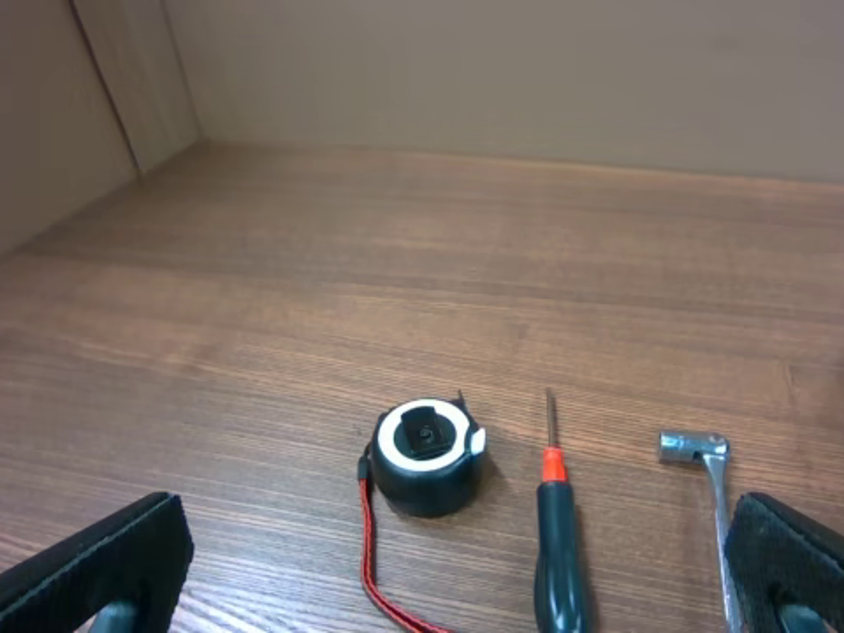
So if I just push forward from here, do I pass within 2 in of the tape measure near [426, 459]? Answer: nope
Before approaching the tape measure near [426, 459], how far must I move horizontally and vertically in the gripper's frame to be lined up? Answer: Shift 17 mm to the left and 102 mm down.
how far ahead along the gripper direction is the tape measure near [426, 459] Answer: Something like 137 mm.
